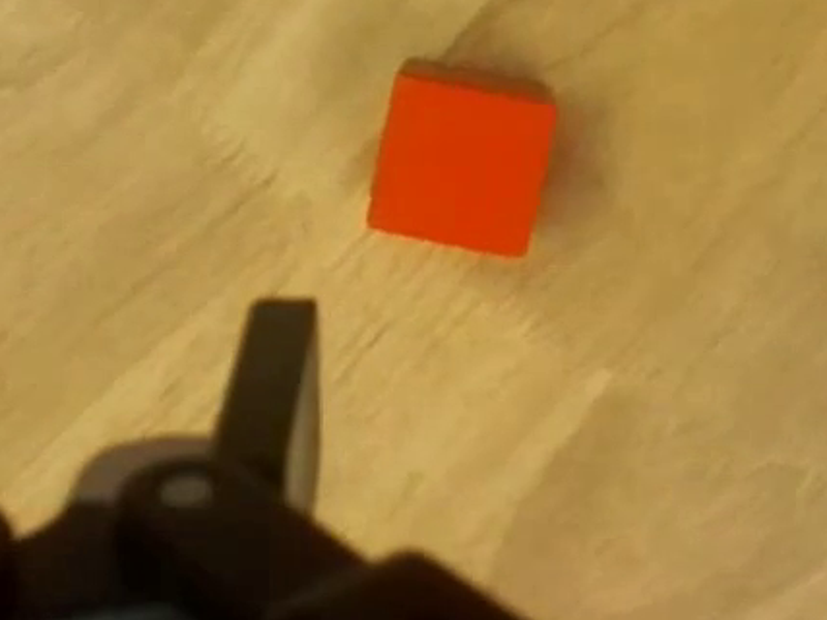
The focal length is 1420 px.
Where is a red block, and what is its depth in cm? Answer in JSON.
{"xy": [461, 161], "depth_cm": 27.9}
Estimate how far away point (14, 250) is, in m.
0.317
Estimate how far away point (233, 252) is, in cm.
31.5
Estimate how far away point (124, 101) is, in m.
0.310
